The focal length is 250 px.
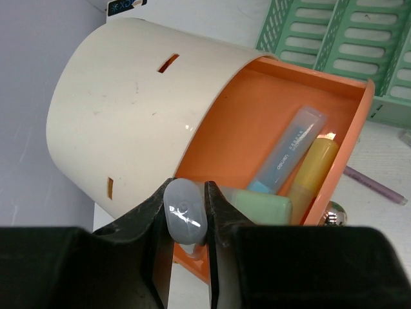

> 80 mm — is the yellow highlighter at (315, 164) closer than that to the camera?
No
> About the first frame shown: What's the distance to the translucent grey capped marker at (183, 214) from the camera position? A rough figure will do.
About 100 mm
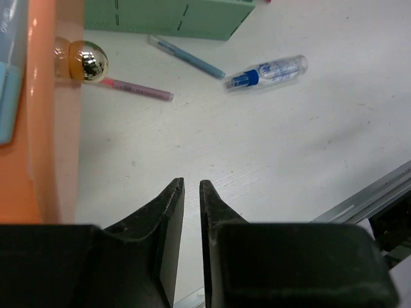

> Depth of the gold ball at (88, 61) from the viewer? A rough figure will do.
About 133 mm
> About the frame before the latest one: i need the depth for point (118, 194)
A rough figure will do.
About 206 mm
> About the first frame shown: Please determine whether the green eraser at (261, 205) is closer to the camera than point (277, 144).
Yes
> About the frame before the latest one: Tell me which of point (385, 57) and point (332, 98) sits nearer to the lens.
Point (332, 98)
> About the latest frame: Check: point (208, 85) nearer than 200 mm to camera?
No
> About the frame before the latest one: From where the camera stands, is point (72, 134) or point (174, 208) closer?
Point (174, 208)
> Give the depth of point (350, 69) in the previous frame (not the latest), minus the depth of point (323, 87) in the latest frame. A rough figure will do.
-71 mm
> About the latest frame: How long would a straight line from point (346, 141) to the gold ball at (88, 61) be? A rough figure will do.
About 452 mm
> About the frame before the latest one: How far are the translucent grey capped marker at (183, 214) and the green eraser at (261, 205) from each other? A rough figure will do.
About 95 mm
